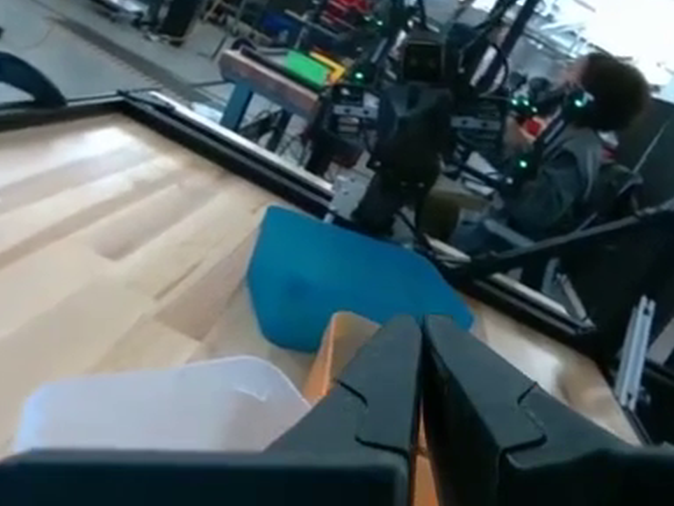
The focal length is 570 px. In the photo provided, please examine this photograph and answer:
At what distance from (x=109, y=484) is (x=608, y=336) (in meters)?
0.820

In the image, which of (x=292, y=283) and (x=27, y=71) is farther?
(x=27, y=71)

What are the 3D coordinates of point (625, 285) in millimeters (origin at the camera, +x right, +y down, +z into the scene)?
(391, 44, 744)

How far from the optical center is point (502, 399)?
69mm

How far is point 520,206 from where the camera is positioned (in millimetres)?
2054

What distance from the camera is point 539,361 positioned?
67.8 cm

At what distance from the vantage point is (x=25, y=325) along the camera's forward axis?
348 millimetres

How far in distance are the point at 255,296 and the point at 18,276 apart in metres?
0.175

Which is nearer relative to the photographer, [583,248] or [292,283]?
[292,283]

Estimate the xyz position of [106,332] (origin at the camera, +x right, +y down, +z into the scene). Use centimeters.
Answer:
(-14.8, 5.1, 37.6)

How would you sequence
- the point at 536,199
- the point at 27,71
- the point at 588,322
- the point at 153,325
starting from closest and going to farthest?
the point at 153,325 → the point at 27,71 → the point at 588,322 → the point at 536,199

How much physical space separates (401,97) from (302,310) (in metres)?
0.253

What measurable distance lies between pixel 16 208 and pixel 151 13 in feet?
18.569

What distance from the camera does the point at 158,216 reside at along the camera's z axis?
1.819ft

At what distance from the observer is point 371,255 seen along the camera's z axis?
56.9 centimetres

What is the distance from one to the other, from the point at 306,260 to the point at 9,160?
10.87 inches

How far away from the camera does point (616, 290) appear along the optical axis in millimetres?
756

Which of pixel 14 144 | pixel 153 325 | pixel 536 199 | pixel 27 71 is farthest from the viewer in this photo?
pixel 536 199

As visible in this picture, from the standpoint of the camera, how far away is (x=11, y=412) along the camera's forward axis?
0.955ft

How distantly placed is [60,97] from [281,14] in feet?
15.707

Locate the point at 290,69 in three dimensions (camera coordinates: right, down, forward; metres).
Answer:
(-0.158, -0.636, 1.968)

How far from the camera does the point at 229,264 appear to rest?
532 mm

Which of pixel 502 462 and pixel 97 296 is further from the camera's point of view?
pixel 97 296
